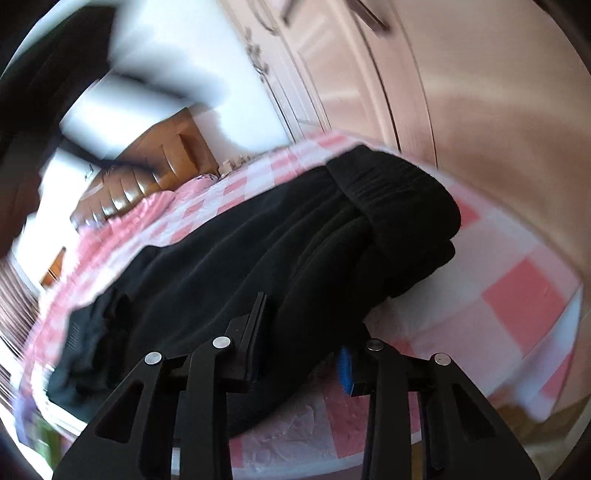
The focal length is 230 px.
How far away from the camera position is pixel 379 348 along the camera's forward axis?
74mm

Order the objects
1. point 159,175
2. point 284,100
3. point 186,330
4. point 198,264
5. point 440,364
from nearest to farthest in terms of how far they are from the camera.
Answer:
point 440,364, point 186,330, point 198,264, point 284,100, point 159,175

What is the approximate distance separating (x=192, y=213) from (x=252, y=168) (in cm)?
17.4

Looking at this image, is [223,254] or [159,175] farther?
[159,175]

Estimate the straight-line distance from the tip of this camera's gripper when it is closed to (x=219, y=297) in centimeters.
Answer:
8.9

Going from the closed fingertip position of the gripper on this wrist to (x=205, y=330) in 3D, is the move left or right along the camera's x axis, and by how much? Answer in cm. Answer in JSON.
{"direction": "left", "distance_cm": 7.0}

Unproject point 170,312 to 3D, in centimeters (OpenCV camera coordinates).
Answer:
(-12.7, 6.7, 19.6)

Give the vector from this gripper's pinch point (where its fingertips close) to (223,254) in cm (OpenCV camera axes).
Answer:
(-7.3, -2.8, 8.4)

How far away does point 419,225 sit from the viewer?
0.341 ft

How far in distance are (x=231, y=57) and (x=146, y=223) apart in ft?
4.436

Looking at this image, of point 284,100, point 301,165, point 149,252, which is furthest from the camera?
point 284,100

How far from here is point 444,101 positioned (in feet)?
0.513

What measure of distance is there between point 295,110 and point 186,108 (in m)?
1.117

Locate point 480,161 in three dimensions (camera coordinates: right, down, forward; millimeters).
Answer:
(171, -78, 152)

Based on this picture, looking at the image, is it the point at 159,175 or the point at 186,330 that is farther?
the point at 159,175

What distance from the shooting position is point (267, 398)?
0.098 meters

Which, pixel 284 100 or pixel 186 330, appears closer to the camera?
pixel 186 330

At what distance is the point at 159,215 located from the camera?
1140 millimetres

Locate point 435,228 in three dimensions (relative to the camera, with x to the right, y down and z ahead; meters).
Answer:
(0.071, -0.009, 0.103)

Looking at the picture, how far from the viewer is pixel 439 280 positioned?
0.133 meters

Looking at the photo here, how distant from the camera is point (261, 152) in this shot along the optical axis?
1739 mm

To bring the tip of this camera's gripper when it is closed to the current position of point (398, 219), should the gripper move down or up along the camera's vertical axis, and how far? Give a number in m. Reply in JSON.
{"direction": "up", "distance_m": 0.049}

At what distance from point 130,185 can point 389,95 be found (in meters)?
1.994

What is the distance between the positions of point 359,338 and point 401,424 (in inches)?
1.77

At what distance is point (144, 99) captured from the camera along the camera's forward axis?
125.1 cm

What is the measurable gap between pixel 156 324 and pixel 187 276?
6.7 centimetres

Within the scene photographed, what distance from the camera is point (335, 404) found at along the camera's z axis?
10.3 cm
